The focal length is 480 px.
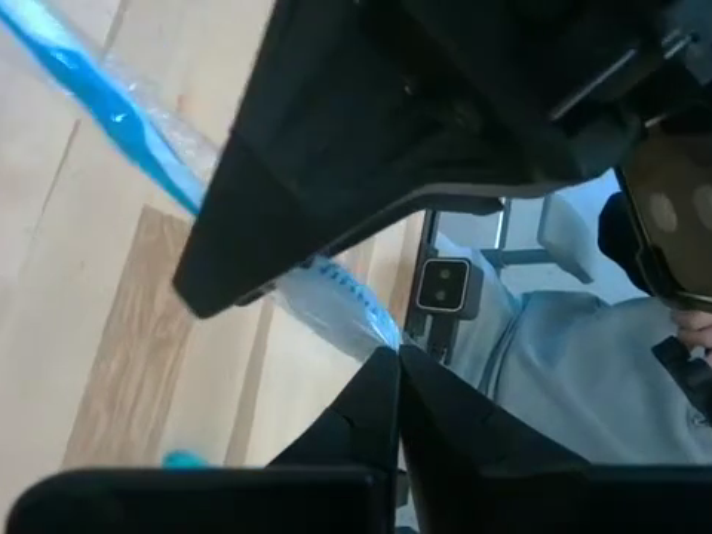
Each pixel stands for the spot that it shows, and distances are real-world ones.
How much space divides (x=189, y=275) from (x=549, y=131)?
7.5 cm

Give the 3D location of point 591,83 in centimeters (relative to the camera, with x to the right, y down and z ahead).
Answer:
(3.3, -2.5, 6.6)

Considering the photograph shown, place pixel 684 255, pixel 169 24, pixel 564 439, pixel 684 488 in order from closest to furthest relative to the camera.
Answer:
1. pixel 684 488
2. pixel 684 255
3. pixel 169 24
4. pixel 564 439

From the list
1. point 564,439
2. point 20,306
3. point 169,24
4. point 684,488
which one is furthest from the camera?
point 564,439

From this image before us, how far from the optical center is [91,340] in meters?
0.24

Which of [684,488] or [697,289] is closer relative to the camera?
[684,488]

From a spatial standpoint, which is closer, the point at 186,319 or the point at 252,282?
the point at 252,282

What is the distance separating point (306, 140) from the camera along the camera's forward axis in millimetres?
88

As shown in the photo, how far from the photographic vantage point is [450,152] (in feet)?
0.27

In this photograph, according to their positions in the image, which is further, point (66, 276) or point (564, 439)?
point (564, 439)

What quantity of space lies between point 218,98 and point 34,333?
0.17m

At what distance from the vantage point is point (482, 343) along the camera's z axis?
0.81 metres

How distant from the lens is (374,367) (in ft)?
0.30

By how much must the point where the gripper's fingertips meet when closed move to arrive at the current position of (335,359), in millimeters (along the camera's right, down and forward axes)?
(-25, 49, 247)

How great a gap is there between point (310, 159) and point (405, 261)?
329 millimetres

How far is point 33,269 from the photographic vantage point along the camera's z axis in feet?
0.74

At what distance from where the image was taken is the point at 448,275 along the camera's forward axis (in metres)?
0.39

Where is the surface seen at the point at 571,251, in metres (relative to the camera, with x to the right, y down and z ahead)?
(0.374, -0.027, 0.831)

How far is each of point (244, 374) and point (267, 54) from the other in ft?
0.81

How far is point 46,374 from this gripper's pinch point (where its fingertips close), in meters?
0.20

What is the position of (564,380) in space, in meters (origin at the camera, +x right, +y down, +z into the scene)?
(0.320, 0.175, 0.734)

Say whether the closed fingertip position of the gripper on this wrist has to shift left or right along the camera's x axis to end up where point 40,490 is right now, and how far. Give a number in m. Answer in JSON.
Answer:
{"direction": "left", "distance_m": 0.033}

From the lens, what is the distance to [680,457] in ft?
2.08

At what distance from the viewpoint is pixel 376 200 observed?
0.09 metres

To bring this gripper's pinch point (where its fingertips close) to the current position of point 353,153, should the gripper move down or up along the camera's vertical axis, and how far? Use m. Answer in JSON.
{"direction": "up", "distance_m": 0.041}

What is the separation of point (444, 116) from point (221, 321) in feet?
0.79
